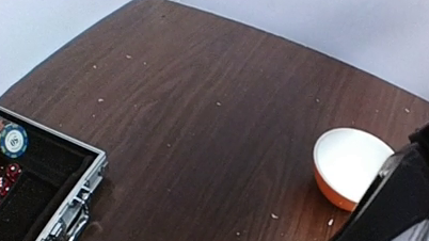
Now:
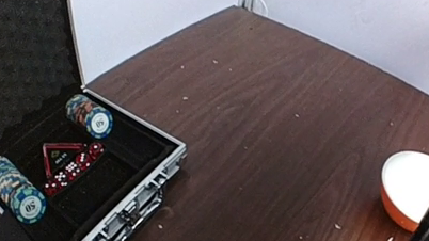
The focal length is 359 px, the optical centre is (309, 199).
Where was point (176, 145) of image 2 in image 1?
[95, 154]
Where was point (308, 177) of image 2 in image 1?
[238, 168]
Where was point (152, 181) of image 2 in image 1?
[75, 198]
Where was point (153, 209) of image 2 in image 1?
[81, 227]
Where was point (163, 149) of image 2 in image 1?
[83, 160]
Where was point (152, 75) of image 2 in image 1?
[63, 79]
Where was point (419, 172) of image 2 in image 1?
[352, 149]
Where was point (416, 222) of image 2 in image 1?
[356, 198]
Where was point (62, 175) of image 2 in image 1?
out of view
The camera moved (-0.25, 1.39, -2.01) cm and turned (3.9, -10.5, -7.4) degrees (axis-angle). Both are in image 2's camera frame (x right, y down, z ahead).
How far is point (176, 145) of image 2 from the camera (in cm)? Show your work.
Match in image 1: (95, 154)
Lens distortion: too large to triangulate
Depth ~ 39.5 cm
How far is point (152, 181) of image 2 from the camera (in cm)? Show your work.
Match in image 1: (75, 198)
Lens distortion: too large to triangulate
Depth ~ 36.1 cm
